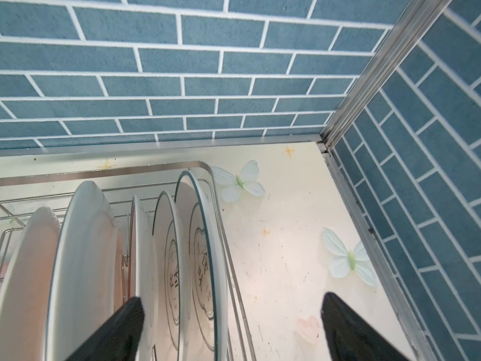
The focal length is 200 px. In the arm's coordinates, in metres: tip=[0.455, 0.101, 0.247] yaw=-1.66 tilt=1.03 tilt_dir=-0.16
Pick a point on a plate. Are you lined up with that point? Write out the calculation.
Plate: pixel (19, 317)
Going straight down, the gripper lands at: (210, 319)
Gap right in the image ≈ -0.130 m
Gap up in the image ≈ -0.002 m
Image right, in the arm's axes = (cos(yaw), sin(yaw)) = (cos(-1.66), sin(-1.66)) = (-0.089, -0.996)
Image up, in the arm's axes = (-sin(yaw), cos(yaw)) = (0.996, -0.089)
Move = gap right × image right + gap up × image up = -0.130 × (-0.089, -0.996) + (-0.002) × (0.996, -0.089) = (0.010, 0.130) m
Goal = tip + move = (0.455, 0.101) + (0.010, 0.130) = (0.465, 0.231) m
Length of the move = √(0.010² + 0.130²) = 0.130 m
Lined up (within 0.02 m)? 0.130 ≥ 0.02, so no
